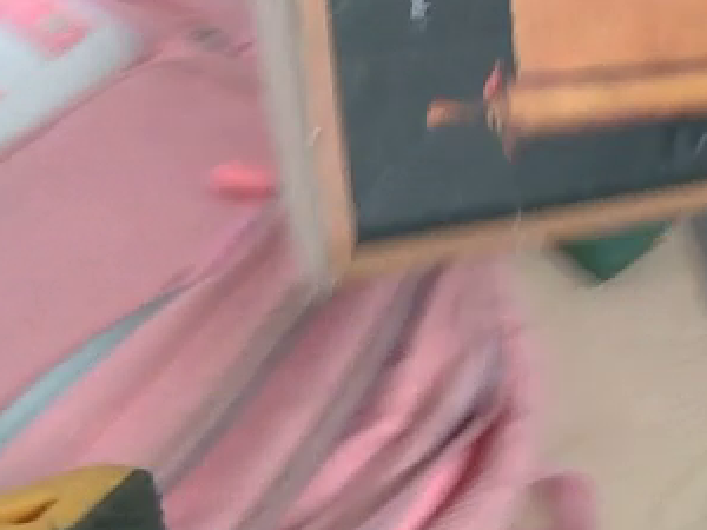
The depth at the spot at pixel (406, 309) is 363 mm.
Checking the spot at pixel (420, 71) against the spot at pixel (274, 241), the farther from the camera turns out to be the spot at pixel (274, 241).
The spot at pixel (595, 175) has a depth from the camera of 182 mm.
The spot at pixel (60, 199) has a depth from the camera of 376 mm.
The real-world distance between the spot at pixel (406, 309) and the spot at pixel (595, 175) is approximately 186 mm.
The camera's distance to the spot at pixel (632, 453) comes out to 409 mm.
Straight-line distance, the spot at pixel (60, 199) to the spot at pixel (420, 71): 245 mm.
